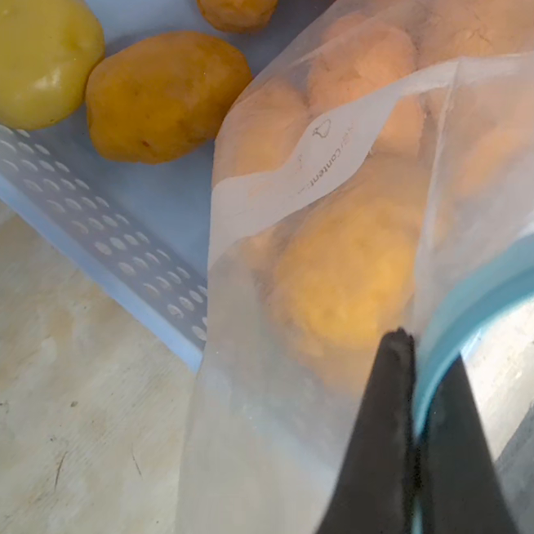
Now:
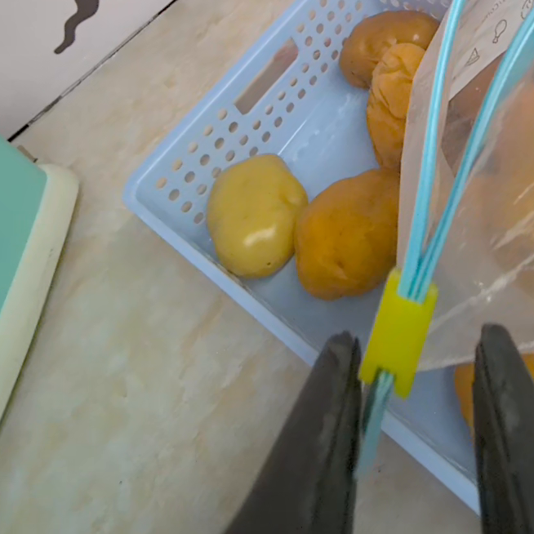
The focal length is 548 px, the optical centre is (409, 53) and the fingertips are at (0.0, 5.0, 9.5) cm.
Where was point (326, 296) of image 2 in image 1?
[123, 163]
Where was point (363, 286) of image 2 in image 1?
[169, 160]
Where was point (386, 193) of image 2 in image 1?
[208, 76]
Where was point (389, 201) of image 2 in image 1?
[211, 88]
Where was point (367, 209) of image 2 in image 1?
[183, 93]
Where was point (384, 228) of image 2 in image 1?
[203, 117]
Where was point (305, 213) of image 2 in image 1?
[100, 75]
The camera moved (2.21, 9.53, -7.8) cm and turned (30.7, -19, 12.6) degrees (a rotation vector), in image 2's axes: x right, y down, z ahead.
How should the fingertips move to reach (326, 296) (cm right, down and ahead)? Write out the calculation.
Same point in image 1: (123, 163)
Lens distortion: small
Without the rotation = (123, 163) rotated by (-30.7, 19, -12.6) degrees = (347, 567)
Shift in y = 567 - 296 = 271 px
Pixels from centre = 567 - 53 = 514 px
Depth = (focal length × move down - pixels from centre × move ahead) / shift = (548 × 9.53 - 514 × (-7.8)) / 271 = (5222.44 - (-4009.2)) / 271 = 9231.64 / 271 = 34.1 cm
Right of the camera ≈ -5.2 cm
Down from the camera ≈ 14.2 cm
From the fingertips = (right, down, depth) - fingertips = (-5.2, 14.2, 34.1) - (0.0, 5.0, 9.5) = (-5.2, 9.2, 24.6) cm
Between the fingers? no
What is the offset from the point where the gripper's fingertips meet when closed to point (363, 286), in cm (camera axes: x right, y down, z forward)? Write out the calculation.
Same point in image 1: (169, 160)
Lens distortion: small
Without the rotation = (169, 160) rotated by (-30.7, 19, -12.6) degrees = (397, 559)
Shift in y = 559 - 286 = 273 px
Pixels from centre = 559 - 53 = 506 px
Depth = (focal length × move down - pixels from centre × move ahead) / shift = (548 × 9.53 - 506 × (-7.8)) / 273 = (5222.44 - (-3946.8)) / 273 = 9169.24 / 273 = 33.6 cm
Right of the camera ≈ -2.8 cm
Down from the camera ≈ 13.4 cm
From the fingertips = (right, down, depth) - fingertips = (-2.8, 13.4, 33.6) - (0.0, 5.0, 9.5) = (-2.8, 8.4, 24.1) cm
Between the fingers? no
